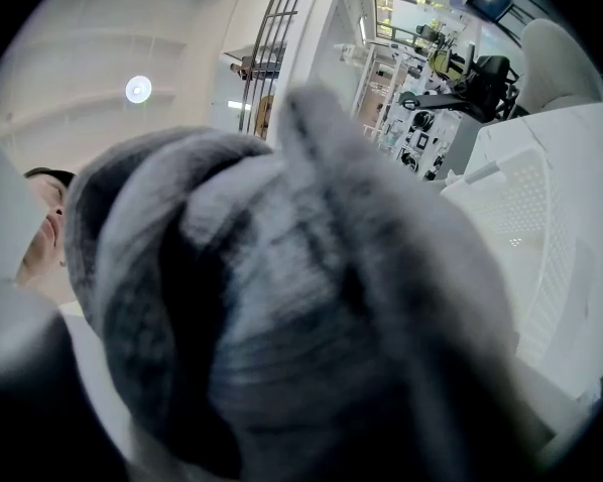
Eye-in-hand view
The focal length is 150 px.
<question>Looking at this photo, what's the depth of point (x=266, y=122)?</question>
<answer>282cm</answer>
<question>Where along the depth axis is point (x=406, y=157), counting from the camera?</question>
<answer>210cm</answer>
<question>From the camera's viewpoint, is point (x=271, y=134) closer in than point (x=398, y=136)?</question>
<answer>No</answer>
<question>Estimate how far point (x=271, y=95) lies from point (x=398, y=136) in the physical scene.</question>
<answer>265cm</answer>
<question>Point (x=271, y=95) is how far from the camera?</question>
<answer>240cm</answer>
